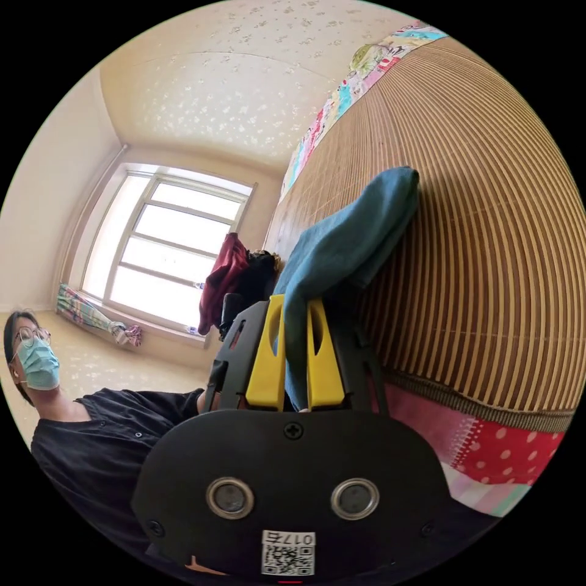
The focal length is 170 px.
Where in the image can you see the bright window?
(171, 244)

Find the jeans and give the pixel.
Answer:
(348, 238)

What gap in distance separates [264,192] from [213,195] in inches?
26.20

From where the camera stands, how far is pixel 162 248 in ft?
5.130

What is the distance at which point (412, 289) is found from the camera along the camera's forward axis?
13.7 centimetres

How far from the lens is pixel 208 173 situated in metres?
1.552

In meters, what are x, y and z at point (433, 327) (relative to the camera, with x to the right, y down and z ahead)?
(0.112, 0.022, 0.109)

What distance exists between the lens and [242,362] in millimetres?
73

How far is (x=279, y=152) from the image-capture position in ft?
4.681

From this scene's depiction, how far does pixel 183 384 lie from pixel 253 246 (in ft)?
4.866

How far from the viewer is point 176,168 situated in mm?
1429

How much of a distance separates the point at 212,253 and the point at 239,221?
18.02 inches

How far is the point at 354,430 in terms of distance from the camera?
43 mm

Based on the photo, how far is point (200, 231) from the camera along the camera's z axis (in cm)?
172.2

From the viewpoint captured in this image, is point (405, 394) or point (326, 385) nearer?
point (326, 385)

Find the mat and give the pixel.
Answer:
[488, 244]

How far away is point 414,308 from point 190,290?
6.458 feet

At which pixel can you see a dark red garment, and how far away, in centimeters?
[223,281], 53.5 centimeters

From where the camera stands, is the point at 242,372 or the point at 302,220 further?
the point at 302,220

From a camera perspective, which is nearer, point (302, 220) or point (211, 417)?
point (211, 417)

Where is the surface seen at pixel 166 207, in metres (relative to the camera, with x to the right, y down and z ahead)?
(-1.544, -1.112, 1.573)
